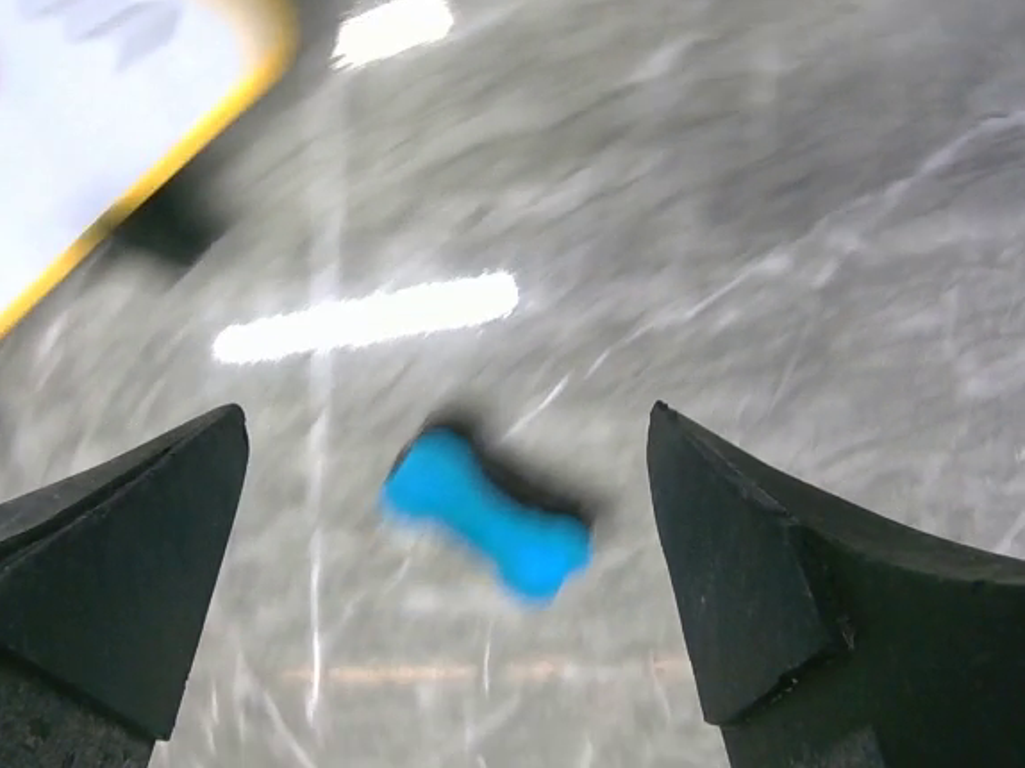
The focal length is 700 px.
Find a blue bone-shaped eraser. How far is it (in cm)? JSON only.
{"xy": [440, 483], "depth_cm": 23.3}
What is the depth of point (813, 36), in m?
0.177
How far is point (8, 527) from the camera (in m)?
0.084
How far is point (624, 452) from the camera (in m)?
0.239
